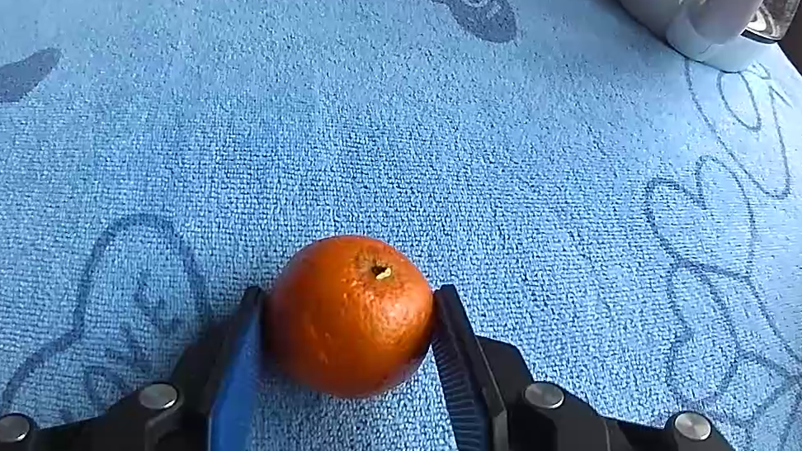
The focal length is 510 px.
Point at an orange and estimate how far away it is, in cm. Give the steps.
Pixel: (348, 311)
Edge pixels: (277, 280), (424, 353)
Size in pixels = √((424 − 277)² + (353 − 280)²) = 164 px
Real size ≈ 3.6 cm
Depth = focal length × real size / size in pixels = 510 × 3.6 / 164 = 11.2 cm
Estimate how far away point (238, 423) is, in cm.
8.2
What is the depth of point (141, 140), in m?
0.16
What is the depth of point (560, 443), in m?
0.06
